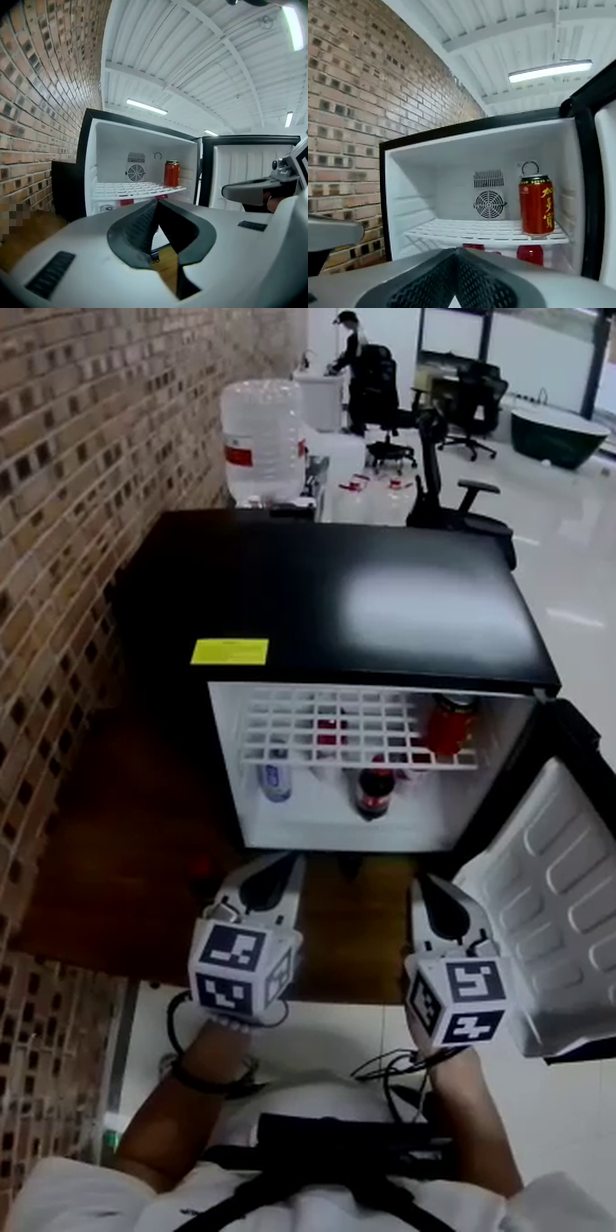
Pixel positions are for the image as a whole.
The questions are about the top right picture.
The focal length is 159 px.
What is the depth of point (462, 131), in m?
0.276
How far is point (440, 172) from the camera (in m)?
0.507
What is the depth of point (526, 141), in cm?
30.8
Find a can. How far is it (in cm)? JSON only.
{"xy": [535, 204], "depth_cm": 27.4}
